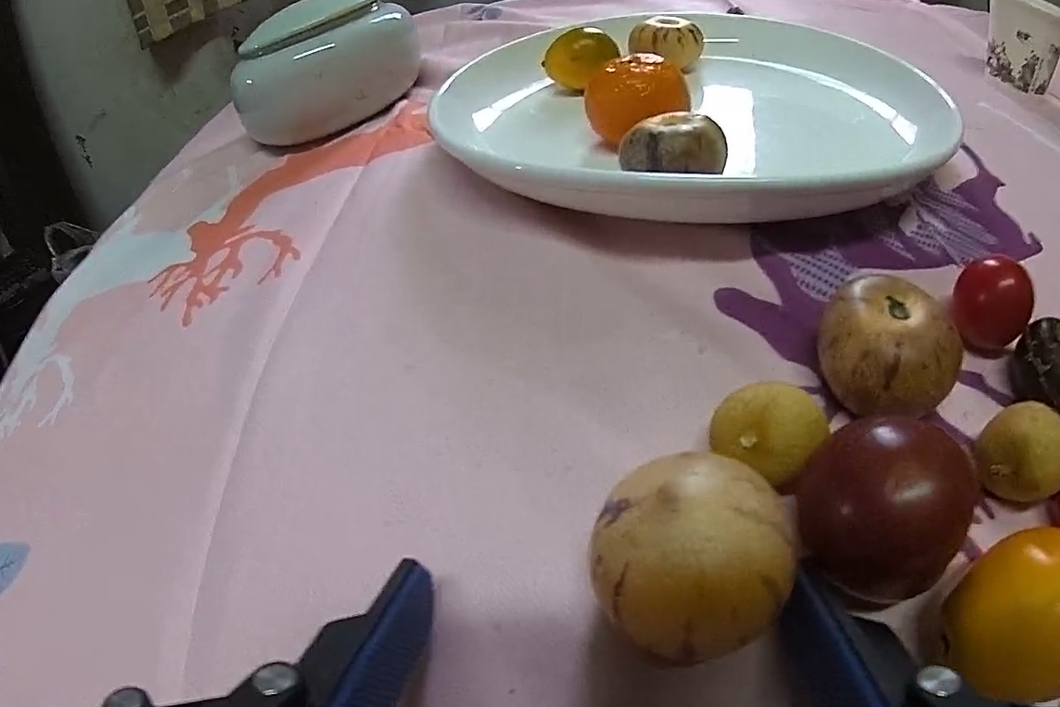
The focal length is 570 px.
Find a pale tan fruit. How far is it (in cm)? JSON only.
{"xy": [689, 545], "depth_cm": 9.6}
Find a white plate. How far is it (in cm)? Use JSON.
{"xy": [828, 122], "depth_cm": 24.8}
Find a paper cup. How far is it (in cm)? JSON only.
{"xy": [1019, 58], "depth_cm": 27.0}
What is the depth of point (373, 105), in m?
0.308
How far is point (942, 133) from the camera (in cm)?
19.7
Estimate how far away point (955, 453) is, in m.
0.099
